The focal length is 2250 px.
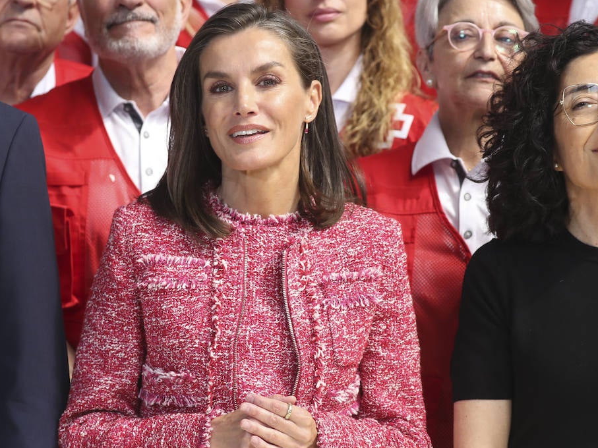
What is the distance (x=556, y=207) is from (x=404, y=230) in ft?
2.96

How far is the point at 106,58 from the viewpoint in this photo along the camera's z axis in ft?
21.5

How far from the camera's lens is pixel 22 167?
4.49 m

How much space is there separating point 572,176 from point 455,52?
1.32m

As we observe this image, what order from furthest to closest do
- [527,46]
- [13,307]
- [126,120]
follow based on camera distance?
[126,120] > [527,46] > [13,307]

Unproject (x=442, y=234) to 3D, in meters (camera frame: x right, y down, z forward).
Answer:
(0.37, 0.03, 5.72)

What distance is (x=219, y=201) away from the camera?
15.7 feet

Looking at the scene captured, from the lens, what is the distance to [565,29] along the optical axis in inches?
202

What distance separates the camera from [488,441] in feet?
15.1

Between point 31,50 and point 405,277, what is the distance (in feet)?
9.69

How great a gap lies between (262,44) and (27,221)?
672mm

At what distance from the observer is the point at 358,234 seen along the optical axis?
4.71 meters

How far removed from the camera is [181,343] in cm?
445

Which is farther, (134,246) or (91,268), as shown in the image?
(91,268)

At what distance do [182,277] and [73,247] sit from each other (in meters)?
1.41

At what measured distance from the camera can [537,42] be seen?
515 centimetres

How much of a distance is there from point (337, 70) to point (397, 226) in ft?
8.42

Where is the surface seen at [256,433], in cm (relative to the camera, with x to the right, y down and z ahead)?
(-8, 39, 414)

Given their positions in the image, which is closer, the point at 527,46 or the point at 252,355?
the point at 252,355

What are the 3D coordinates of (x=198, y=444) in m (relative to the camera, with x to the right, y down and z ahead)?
(-0.19, 0.41, 4.23)

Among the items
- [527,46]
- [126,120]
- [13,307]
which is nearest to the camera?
[13,307]

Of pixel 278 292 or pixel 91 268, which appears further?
pixel 91 268

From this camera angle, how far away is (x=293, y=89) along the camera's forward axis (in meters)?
4.80
